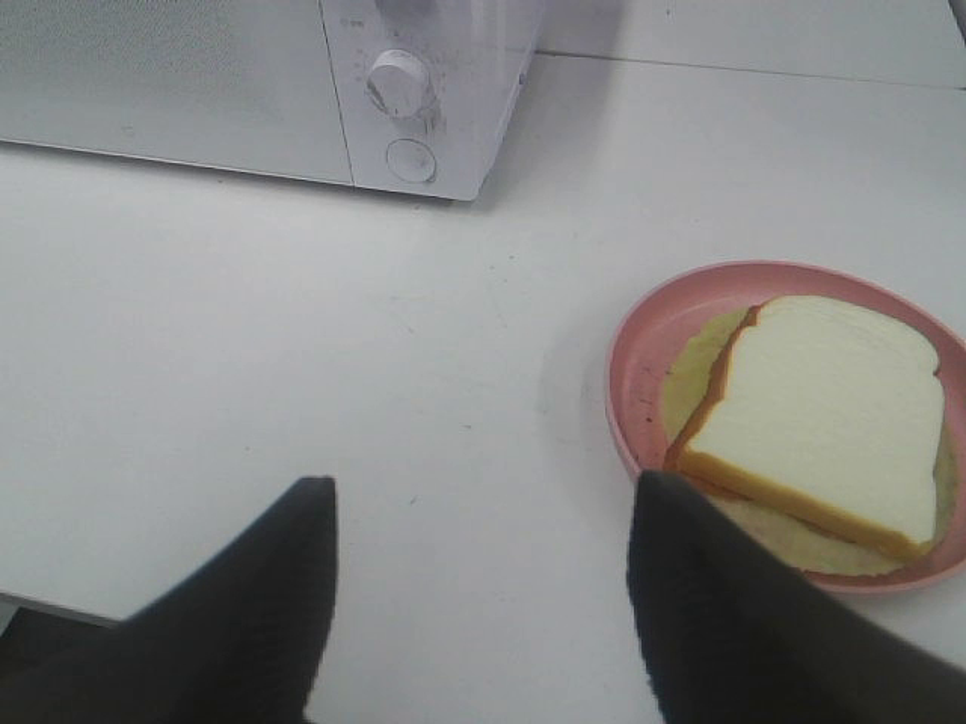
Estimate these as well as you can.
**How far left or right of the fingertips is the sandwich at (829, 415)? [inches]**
6.8 inches right.

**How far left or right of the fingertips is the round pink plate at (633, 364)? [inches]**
3.7 inches right.

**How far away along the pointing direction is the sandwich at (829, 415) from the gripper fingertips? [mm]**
226 millimeters.

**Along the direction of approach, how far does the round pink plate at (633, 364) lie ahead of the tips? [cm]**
30.6 centimeters.

